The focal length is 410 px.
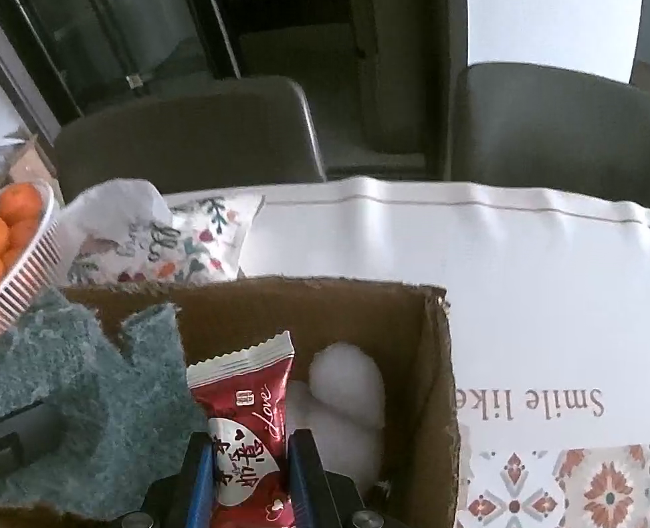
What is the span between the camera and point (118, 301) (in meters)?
0.21

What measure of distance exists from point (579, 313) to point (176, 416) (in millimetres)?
361

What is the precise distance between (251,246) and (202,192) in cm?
12.2

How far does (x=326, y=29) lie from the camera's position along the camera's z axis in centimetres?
269.1

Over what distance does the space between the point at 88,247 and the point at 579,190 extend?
1.958 ft

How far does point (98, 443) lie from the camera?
0.12m

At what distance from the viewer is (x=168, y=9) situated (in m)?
1.09

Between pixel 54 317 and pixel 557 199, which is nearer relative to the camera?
pixel 54 317

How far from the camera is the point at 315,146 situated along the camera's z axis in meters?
0.47

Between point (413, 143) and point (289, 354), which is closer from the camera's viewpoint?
point (289, 354)

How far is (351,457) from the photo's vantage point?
0.21 m

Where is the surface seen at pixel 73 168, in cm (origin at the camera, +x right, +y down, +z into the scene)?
(-34.2, -14.9, 49.2)

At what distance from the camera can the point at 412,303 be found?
0.633 ft

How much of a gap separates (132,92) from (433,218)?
1.36 m

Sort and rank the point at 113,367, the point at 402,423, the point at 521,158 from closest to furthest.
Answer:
1. the point at 113,367
2. the point at 402,423
3. the point at 521,158

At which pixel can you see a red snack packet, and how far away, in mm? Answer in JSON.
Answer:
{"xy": [249, 444], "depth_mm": 103}

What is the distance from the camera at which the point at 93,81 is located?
1.28 m

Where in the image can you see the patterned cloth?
[644, 511]

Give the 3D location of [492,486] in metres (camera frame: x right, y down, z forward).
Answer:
(0.131, 0.153, 0.254)
